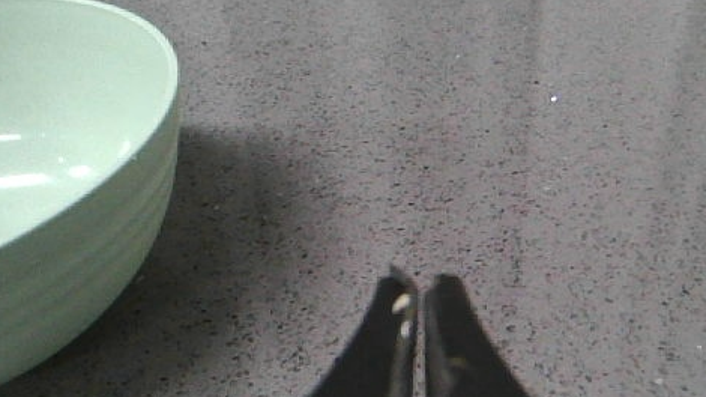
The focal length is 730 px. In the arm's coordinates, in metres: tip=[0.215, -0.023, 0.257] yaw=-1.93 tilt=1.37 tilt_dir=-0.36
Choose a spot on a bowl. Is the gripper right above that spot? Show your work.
Bowl: at (27, 158)
Going straight down, the gripper lands: below the image
Gap right in the image ≈ -0.193 m
Gap up in the image ≈ 0.217 m
Image right, in the arm's axes = (cos(yaw), sin(yaw)) = (cos(-1.93), sin(-1.93)) = (-0.352, -0.936)
Image up, in the arm's axes = (-sin(yaw), cos(yaw)) = (0.936, -0.352)
Move = gap right · image right + gap up · image up = -0.193 · (-0.352, -0.936) + 0.217 · (0.936, -0.352) = (0.271, 0.104) m
Target = tip + move = (0.215, -0.023) + (0.271, 0.104) = (0.486, 0.081) m
Length of the move = √(0.271² + 0.104²) = 0.290 m
Lined up (within 0.02 m)? 0.290 ≥ 0.02, so no
